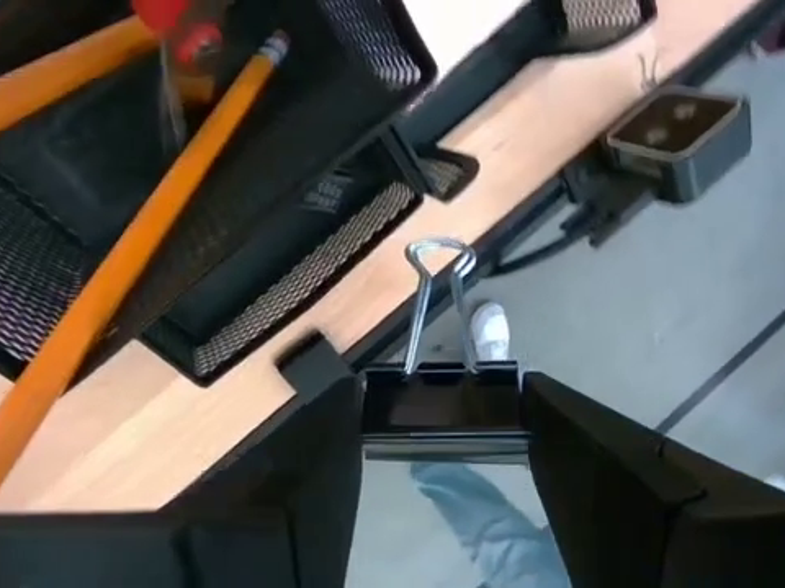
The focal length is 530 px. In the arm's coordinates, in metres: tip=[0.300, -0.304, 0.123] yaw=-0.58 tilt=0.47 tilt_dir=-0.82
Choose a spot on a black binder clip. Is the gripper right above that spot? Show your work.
Black binder clip: at (444, 402)
Going straight down, the gripper lands at: (437, 391)
Offset right in the image ≈ -0.004 m
Offset up in the image ≈ 0.004 m
Image right, in the arm's axes = (cos(yaw), sin(yaw)) = (cos(-0.58), sin(-0.58)) = (0.836, -0.548)
Image up, in the arm's axes = (-sin(yaw), cos(yaw)) = (0.548, 0.836)
Move = offset right · image right + offset up · image up = -0.004 · (0.836, -0.548) + 0.004 · (0.548, 0.836) = (-0.001, 0.006) m
New position = tip + move = (0.300, -0.304) + (-0.001, 0.006) = (0.299, -0.298) m
Length of the move = √((-0.001)² + 0.006²) = 0.006 m
Lined up (within 0.02 m)? 0.006 < 0.02, so yes
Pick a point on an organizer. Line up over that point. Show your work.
Organizer: at (295, 260)
Going straight down, the gripper lands at: (437, 391)
Offset right in the image ≈ 0.004 m
Offset up in the image ≈ -0.013 m, after correcting for the viewing angle (in raw pixels, the point is above the landing spot)
Image right, in the arm's axes = (cos(yaw), sin(yaw)) = (cos(-0.58), sin(-0.58)) = (0.836, -0.548)
Image up, in the arm's axes = (-sin(yaw), cos(yaw)) = (0.548, 0.836)
Move = offset right · image right + offset up · image up = 0.004 · (0.836, -0.548) + (-0.013) · (0.548, 0.836) = (-0.004, -0.013) m
New position = tip + move = (0.300, -0.304) + (-0.004, -0.013) = (0.296, -0.317) m
Length of the move = √((-0.004)² + (-0.013)²) = 0.014 m
Already lined up (within 0.02 m)? 0.014 < 0.02, so yes
